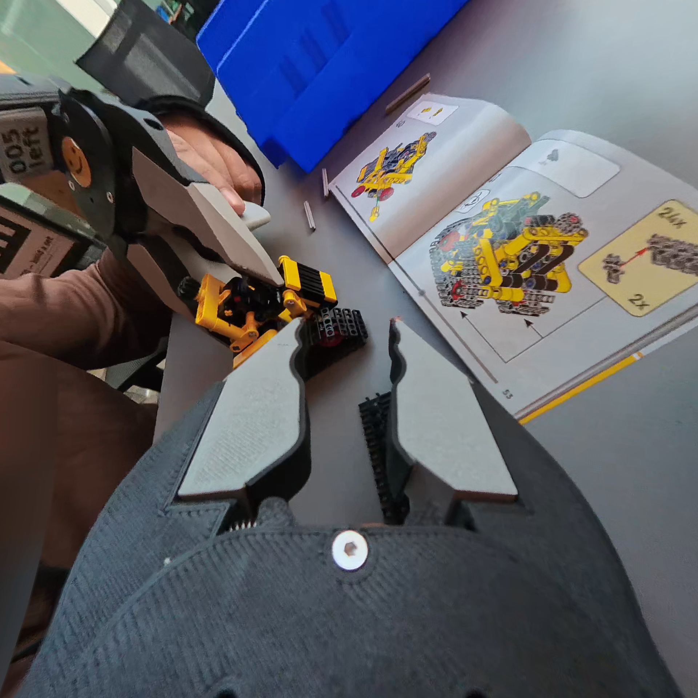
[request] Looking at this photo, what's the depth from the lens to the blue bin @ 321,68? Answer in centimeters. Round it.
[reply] Somewhere near 23 cm.
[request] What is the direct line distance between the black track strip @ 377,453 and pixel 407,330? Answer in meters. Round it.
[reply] 0.07 m or so.
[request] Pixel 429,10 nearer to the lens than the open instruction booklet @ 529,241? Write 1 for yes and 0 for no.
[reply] 0
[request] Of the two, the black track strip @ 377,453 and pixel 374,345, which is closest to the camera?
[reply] The black track strip @ 377,453 is in front.
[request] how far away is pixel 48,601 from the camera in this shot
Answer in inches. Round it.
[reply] 9 in.
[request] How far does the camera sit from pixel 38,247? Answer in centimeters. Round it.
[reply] Somewhere near 66 cm.
